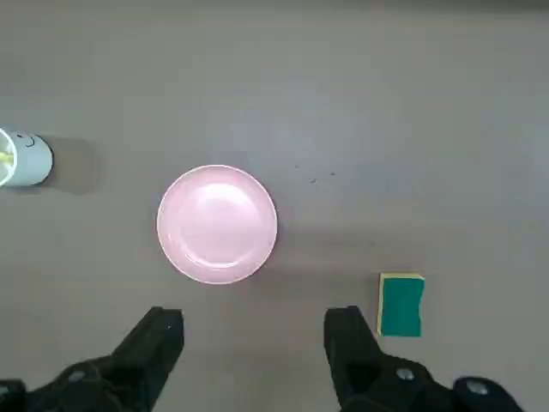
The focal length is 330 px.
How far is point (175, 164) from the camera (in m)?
0.562
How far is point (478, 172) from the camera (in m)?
0.550
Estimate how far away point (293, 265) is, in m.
0.572
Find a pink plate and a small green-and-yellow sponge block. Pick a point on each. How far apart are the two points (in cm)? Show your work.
Pink plate: pixel (216, 219), depth ≈ 56.5 cm
Small green-and-yellow sponge block: pixel (401, 289), depth ≈ 54.5 cm
Gap across the image ≈ 32.8 cm
Depth gap = 56.5 - 54.5 = 2.0 cm
Distance = √(gap across the image² + depth gap²) = √(32.8² + 2.0²) = 32.9 cm
